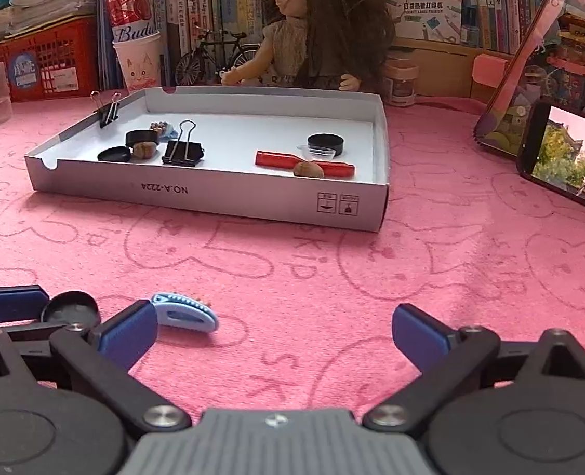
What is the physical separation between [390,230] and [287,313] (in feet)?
0.33

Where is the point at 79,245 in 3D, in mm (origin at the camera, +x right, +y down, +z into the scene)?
(-144, 7, 235)

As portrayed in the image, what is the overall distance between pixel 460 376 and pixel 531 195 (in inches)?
11.74

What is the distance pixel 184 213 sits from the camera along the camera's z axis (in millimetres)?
271

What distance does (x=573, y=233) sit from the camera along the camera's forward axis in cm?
25.1

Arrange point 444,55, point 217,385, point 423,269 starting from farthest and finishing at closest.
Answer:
point 444,55 → point 423,269 → point 217,385

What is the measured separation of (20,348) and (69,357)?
0.02 meters

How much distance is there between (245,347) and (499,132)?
34.1cm

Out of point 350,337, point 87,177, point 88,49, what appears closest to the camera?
point 350,337

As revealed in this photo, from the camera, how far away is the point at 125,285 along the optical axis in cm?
20.7

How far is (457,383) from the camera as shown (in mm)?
68

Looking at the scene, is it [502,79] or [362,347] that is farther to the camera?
[502,79]

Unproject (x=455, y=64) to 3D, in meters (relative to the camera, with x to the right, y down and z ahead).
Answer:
(0.240, -0.247, 0.488)

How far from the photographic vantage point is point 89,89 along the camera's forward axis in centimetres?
59.2

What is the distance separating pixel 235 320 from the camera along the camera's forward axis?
0.19m

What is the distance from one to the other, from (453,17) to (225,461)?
592 mm

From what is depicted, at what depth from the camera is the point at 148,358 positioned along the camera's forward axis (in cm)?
16.9

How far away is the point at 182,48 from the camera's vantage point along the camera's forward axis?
0.58 meters

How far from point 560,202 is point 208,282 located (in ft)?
1.00

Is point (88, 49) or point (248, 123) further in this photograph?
point (88, 49)

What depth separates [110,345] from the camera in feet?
0.32

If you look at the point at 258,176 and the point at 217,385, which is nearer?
the point at 217,385

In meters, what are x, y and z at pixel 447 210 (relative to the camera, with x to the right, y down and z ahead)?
(0.117, -0.019, 0.277)
